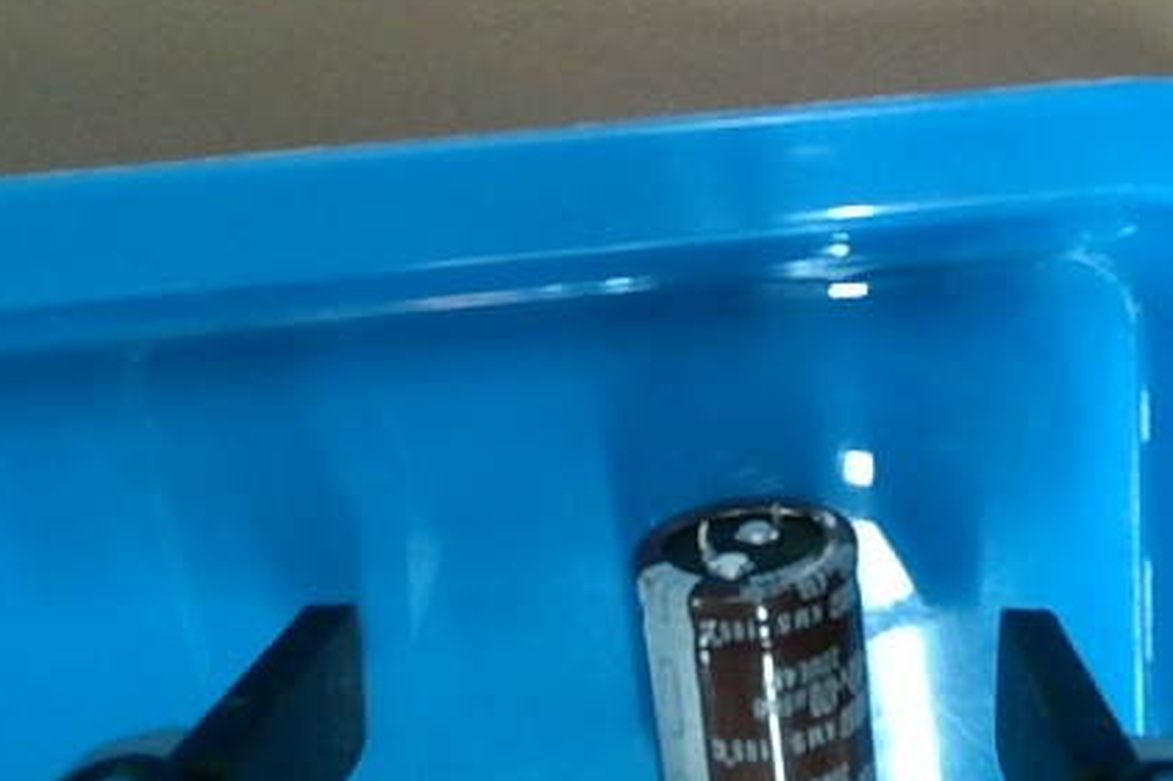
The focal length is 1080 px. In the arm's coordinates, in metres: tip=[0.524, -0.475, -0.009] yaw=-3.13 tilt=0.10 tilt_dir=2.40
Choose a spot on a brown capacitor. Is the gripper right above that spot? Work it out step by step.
Brown capacitor: pixel (763, 693)
Spot straight below the gripper: (680, 669)
Offset right in the image ≈ 0.010 m
Offset up in the image ≈ 0.015 m, ignoring height (the point only appears below the landing spot because of the viewpoint)
Image right, in the arm's axes = (cos(yaw), sin(yaw)) = (cos(-3.13), sin(-3.13)) = (-1.000, -0.012)
Image up, in the arm's axes = (-sin(yaw), cos(yaw)) = (0.012, -1.000)
Move = offset right · image right + offset up · image up = 0.010 · (-1.000, -0.012) + 0.015 · (0.012, -1.000) = (-0.010, -0.015) m
Target = tip + move = (0.524, -0.475) + (-0.010, -0.015) = (0.514, -0.490) m
Length of the move = √((-0.010)² + (-0.015)²) = 0.018 m
Lined up (within 0.02 m)? 0.018 < 0.02, so yes
